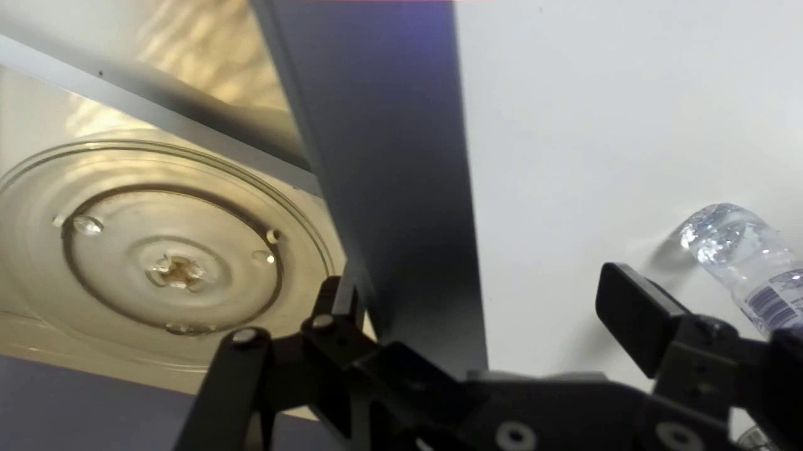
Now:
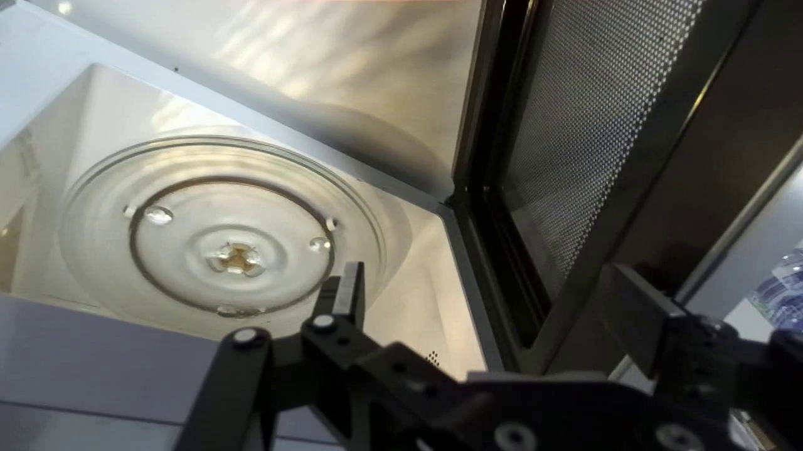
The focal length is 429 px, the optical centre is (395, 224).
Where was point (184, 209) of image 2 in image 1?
[116, 219]
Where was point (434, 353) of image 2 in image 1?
hidden
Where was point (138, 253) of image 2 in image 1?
[76, 266]
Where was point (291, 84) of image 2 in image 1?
[221, 87]
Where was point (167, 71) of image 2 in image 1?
[85, 74]
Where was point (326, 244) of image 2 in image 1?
[269, 258]
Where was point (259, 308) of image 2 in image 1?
[209, 326]
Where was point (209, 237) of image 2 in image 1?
[147, 249]
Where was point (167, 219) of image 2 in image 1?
[96, 230]
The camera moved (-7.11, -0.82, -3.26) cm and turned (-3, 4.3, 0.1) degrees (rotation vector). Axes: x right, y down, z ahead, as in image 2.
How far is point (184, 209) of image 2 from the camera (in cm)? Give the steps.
Same point in image 1: (116, 219)
Lens distortion: small
Corrected for the turn = (116, 219) rotated by (3, -4.3, -0.1) degrees = (67, 196)
Shift in x = 67 - 184 = -117 px
Pixels from centre = 67 - 395 = -328 px
Depth = (focal length * move right - pixels from centre * move ahead) / shift = (429 * (-7.11) - (-328) * (-3.26)) / (-117) = (-3050.19 - 1069.28) / (-117) = -4119.47 / (-117) = 35.2 cm
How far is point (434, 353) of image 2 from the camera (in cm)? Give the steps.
Same point in image 1: hidden, so can't triangulate
Depth by eye ≈ 34.3 cm
